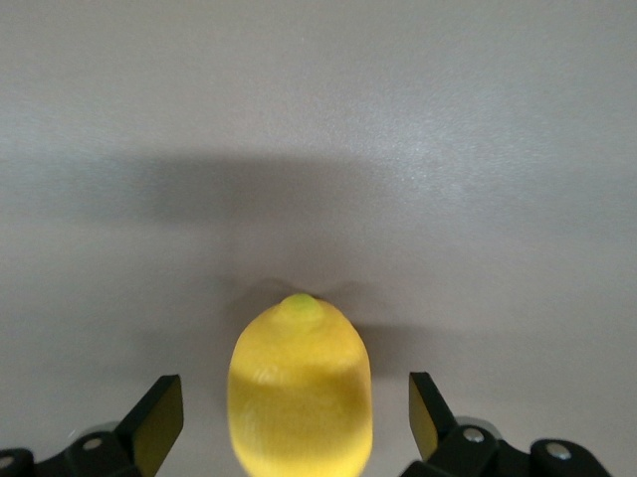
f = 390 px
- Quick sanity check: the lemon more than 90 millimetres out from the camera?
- Yes.
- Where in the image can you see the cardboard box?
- There isn't a cardboard box in this view.
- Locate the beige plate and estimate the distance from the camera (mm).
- I don't see a beige plate.
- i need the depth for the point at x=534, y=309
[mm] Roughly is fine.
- The camera is 185 millimetres from the point at x=534, y=309.
